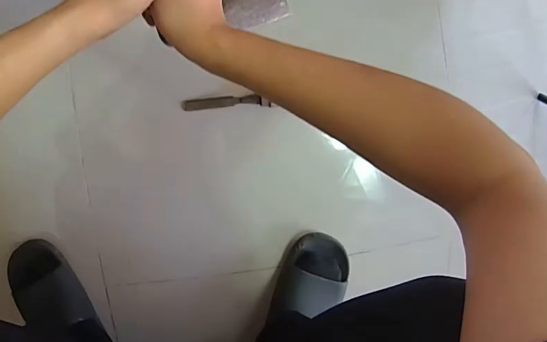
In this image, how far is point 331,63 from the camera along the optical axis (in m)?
0.326

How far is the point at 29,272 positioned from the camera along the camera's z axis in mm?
575

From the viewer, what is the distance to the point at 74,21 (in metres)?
0.273

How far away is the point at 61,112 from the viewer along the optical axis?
55.8 centimetres

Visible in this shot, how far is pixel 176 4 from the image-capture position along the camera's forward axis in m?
0.320

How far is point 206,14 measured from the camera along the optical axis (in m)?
0.334

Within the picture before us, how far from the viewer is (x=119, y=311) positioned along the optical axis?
0.625m

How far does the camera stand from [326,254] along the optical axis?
0.639 m

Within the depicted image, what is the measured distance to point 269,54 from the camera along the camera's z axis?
1.084 feet
